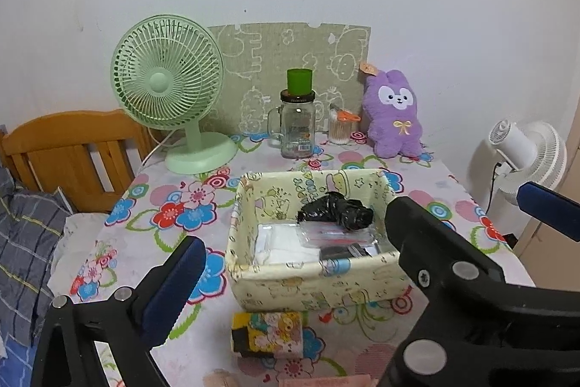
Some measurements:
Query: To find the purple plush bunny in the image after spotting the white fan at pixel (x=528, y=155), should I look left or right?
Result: left
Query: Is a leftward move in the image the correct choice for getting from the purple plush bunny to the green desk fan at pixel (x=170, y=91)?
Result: yes
